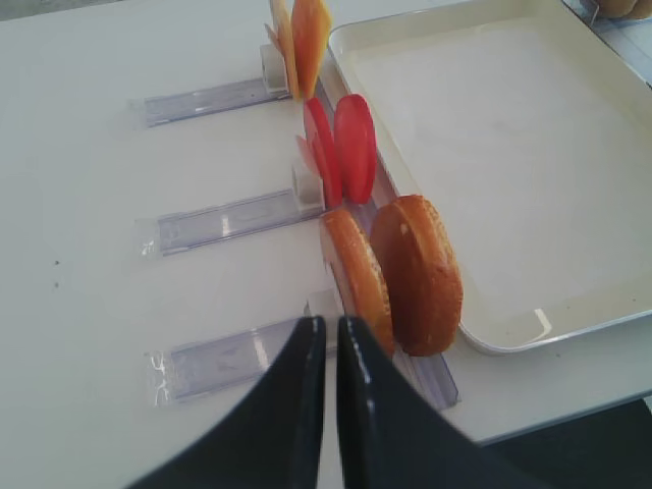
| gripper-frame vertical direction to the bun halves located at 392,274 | down |
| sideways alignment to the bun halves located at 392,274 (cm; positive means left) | -4 |
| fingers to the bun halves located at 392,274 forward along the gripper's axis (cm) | 17 |
